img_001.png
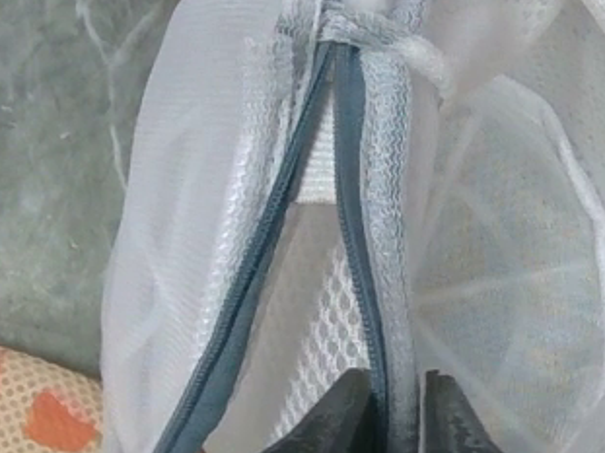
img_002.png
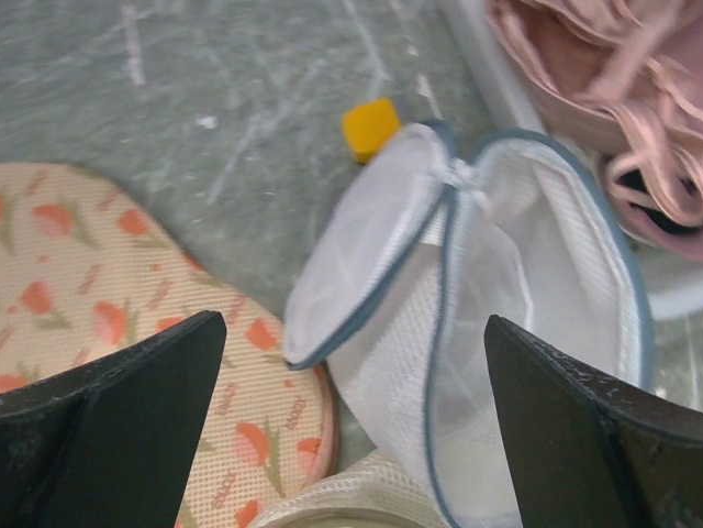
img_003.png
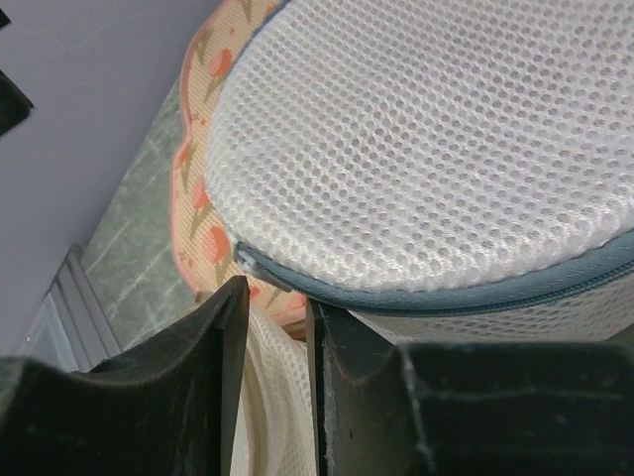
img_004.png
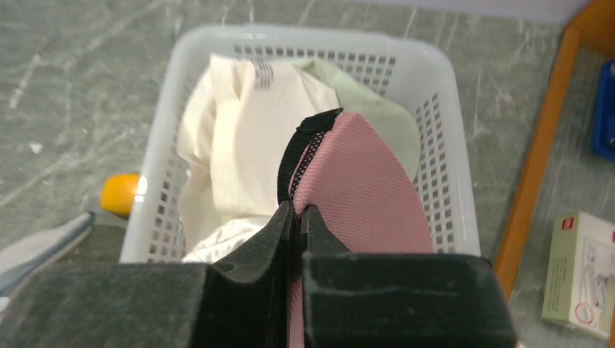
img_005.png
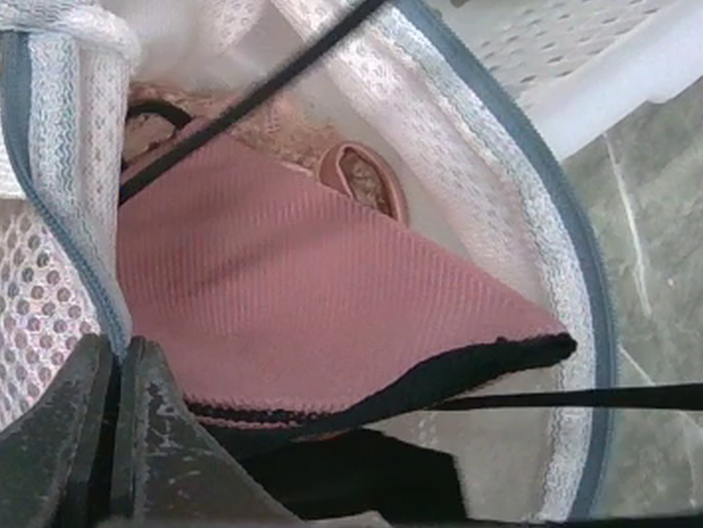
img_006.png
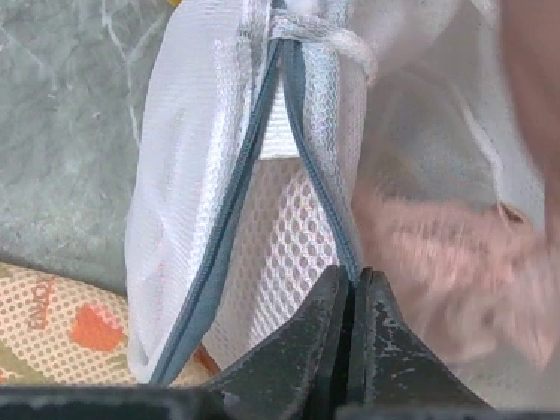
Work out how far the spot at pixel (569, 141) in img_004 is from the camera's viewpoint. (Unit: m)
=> Relative to the camera, the spot at pixel (569, 141) in img_004 sits at a depth of 0.40 metres.
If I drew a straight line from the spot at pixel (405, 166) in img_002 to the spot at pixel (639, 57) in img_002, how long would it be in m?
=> The real-world distance between the spot at pixel (405, 166) in img_002 and the spot at pixel (639, 57) in img_002 is approximately 0.18 metres.
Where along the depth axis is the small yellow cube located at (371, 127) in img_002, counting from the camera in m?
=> The camera's distance to the small yellow cube located at (371, 127) in img_002 comes out to 0.36 metres.
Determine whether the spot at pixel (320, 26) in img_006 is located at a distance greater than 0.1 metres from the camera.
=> yes
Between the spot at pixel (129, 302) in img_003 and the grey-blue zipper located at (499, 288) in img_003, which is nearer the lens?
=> Measured from the camera, the closer of the grey-blue zipper located at (499, 288) in img_003 and the spot at pixel (129, 302) in img_003 is the grey-blue zipper located at (499, 288) in img_003.
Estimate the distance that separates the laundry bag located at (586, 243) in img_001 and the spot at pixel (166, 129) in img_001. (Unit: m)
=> The straight-line distance between the laundry bag located at (586, 243) in img_001 and the spot at pixel (166, 129) in img_001 is 0.15 metres.
